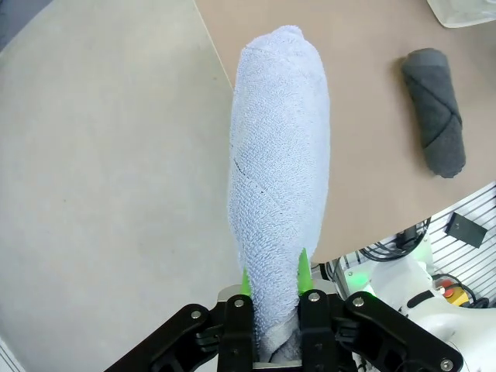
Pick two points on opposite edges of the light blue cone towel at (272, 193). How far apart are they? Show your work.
Real size ≈ 5.5 cm
Endpoints: (229, 192), (327, 195)
Size in the image = sqrt((327 - 229)^2 + (195 - 192)^2) = 98 px
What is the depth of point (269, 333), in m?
0.11
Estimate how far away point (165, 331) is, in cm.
9.5
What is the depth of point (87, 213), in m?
1.44
